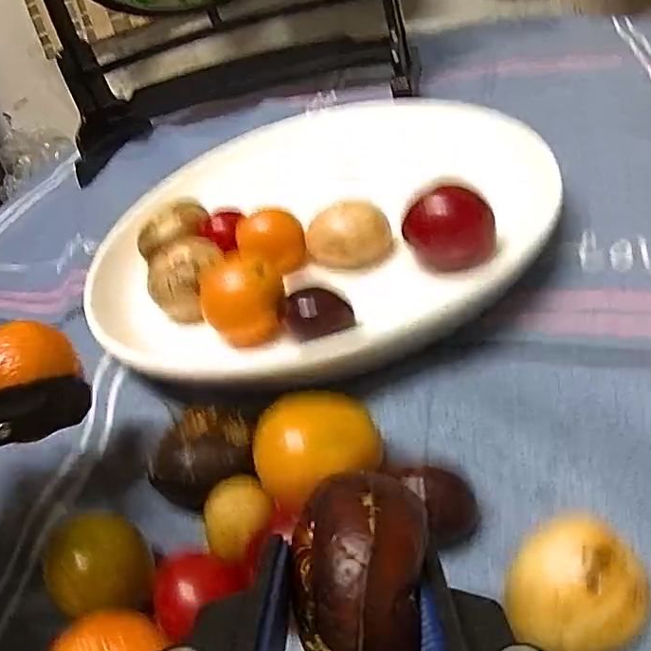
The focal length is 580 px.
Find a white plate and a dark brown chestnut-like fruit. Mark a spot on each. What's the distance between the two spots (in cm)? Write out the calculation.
White plate: pixel (372, 151), depth ≈ 35.4 cm
Dark brown chestnut-like fruit: pixel (362, 532), depth ≈ 9.7 cm
Difference across the image ≈ 18.6 cm
Depth difference = 35.4 − 9.7 = 25.7 cm
Distance = √(difference across the image² + depth difference²) = √(18.6² + 25.7²) = 31.7 cm
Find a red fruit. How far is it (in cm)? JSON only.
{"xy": [452, 228], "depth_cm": 23.8}
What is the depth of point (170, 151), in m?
0.49
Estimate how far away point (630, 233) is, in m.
0.25
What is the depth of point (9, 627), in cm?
19.0
